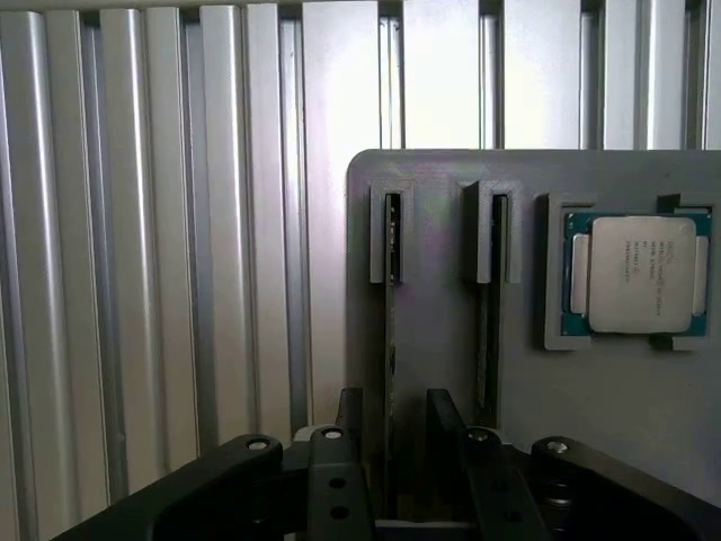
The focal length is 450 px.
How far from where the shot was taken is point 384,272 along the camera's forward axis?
0.155m

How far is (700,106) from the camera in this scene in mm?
176

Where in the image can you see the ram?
(391, 304)

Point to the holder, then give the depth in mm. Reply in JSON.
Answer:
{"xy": [439, 327], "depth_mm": 174}

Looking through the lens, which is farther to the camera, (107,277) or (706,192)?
(107,277)

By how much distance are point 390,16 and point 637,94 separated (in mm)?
104

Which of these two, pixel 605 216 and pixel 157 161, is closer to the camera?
pixel 605 216

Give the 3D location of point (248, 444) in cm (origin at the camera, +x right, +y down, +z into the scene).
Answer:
(-2.6, 3.9, 10.2)

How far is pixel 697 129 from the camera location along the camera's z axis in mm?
176

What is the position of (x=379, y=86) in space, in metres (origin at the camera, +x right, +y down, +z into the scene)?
(0.008, -0.076, 0.178)

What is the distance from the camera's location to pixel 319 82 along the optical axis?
17.7cm

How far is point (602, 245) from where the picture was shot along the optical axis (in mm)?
157

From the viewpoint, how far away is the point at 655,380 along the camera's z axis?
17.4cm

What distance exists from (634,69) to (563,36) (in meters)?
0.031

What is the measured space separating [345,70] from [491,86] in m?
0.059

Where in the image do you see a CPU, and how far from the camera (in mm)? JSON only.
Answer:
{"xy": [637, 274], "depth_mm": 158}

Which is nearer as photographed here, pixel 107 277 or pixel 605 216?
pixel 605 216

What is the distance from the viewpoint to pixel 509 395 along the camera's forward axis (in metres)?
0.175

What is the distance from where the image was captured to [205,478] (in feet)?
0.286

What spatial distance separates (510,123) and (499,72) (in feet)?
0.069
